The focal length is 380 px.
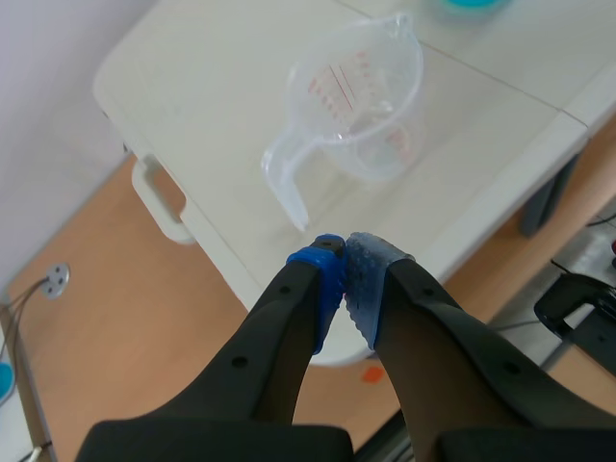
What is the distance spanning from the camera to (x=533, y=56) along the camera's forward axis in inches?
11.35

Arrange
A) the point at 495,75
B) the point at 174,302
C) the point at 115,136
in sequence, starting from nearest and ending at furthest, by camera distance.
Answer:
the point at 495,75 → the point at 174,302 → the point at 115,136

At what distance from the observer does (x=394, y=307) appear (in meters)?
0.100

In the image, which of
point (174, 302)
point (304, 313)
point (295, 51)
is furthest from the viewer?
point (174, 302)

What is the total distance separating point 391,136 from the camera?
264 millimetres

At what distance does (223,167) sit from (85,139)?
498 mm

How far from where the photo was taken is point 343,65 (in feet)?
0.894

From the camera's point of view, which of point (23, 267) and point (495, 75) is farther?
point (23, 267)

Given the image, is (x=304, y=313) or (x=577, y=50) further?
(x=577, y=50)

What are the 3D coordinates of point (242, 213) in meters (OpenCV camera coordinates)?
(-0.063, -0.023, 0.345)

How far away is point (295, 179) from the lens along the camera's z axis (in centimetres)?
33.8

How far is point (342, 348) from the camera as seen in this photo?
275mm

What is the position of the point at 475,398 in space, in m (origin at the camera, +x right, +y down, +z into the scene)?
(0.029, 0.028, 0.066)

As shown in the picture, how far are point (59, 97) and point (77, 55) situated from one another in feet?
0.261

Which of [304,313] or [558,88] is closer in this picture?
[304,313]

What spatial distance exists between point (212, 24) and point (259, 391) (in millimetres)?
501

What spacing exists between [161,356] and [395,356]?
0.571 metres

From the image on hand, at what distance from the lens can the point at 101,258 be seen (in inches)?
27.85

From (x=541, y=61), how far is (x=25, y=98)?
729 mm

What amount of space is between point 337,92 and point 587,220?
0.345 meters

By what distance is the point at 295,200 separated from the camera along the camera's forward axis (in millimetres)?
283

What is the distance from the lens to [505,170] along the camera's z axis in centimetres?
26.9

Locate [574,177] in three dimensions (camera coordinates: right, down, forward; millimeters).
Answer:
(314, -73, 448)
